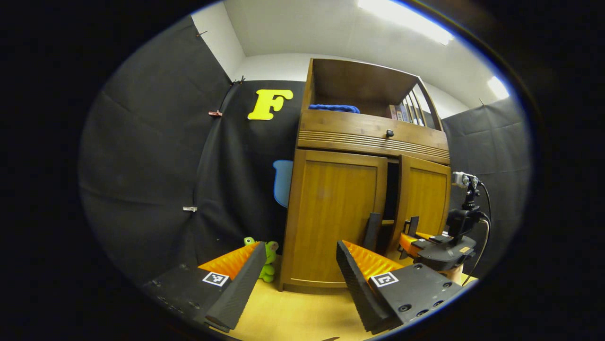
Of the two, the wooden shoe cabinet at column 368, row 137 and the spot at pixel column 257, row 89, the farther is the spot at pixel column 257, row 89.
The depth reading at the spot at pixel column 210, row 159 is 34.7 inches.
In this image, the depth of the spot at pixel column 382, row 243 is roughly 15.0 inches.
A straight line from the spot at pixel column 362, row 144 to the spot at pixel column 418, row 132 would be 9.3 inches long.
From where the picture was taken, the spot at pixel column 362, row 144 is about 17.0 inches away.
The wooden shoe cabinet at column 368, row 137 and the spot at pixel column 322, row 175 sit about 8.0 inches from each other.
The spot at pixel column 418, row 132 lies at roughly 15.9 inches from the camera.
